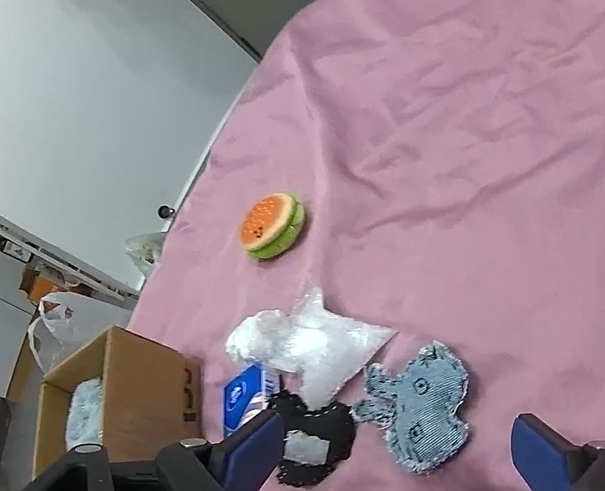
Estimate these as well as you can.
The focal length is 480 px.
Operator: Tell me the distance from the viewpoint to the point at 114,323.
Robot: about 1427 mm
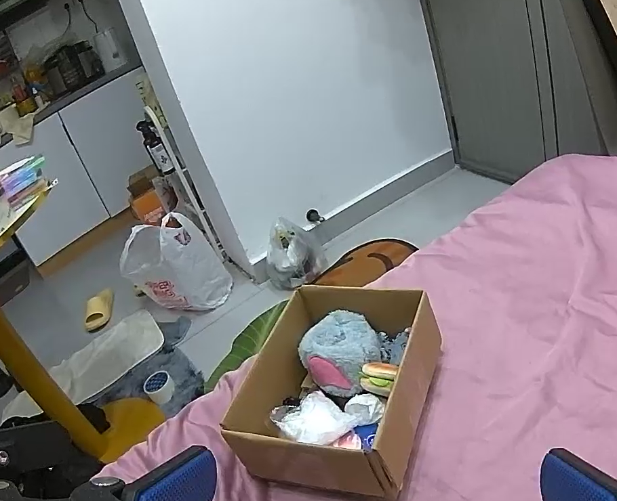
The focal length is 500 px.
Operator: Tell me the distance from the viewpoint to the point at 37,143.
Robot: about 2183 mm
